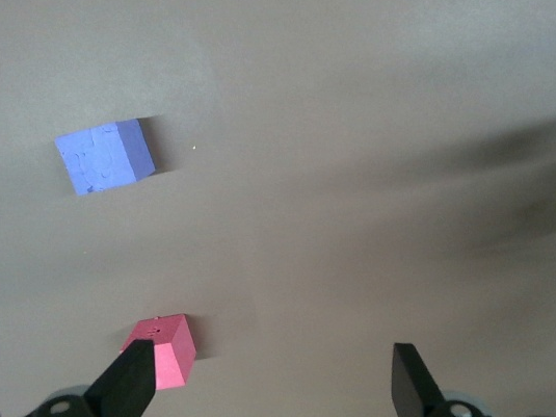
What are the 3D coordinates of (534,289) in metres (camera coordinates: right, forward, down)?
(0.321, 0.482, 0.101)

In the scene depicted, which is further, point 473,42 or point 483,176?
point 483,176

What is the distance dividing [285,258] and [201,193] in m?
0.123

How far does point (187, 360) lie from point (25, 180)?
10.81 inches

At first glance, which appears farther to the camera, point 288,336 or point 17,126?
point 288,336

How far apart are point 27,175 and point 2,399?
12.52 inches

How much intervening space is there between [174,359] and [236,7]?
37.8cm

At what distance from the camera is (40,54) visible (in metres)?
0.420

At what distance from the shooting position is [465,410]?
0.333 ft

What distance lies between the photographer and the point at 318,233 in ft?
1.537

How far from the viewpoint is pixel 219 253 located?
18.85 inches

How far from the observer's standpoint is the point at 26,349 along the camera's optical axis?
52.5cm

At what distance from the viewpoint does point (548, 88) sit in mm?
412

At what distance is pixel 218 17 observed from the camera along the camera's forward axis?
404 millimetres

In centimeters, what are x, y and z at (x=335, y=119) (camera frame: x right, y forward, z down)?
(6.1, 43.0, -9.6)

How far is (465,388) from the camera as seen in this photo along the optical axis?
52.8cm

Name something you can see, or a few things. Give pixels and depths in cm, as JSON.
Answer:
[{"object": "purple cube", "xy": [104, 156], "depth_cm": 39.0}, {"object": "pinkish-red cube", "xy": [166, 346], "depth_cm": 44.9}]

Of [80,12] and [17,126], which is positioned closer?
[80,12]
